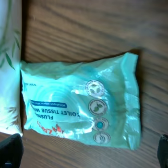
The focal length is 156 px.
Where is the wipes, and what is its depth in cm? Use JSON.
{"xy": [80, 113], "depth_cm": 12.6}
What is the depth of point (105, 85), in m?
0.113
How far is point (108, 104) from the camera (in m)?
0.118
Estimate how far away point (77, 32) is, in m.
0.129
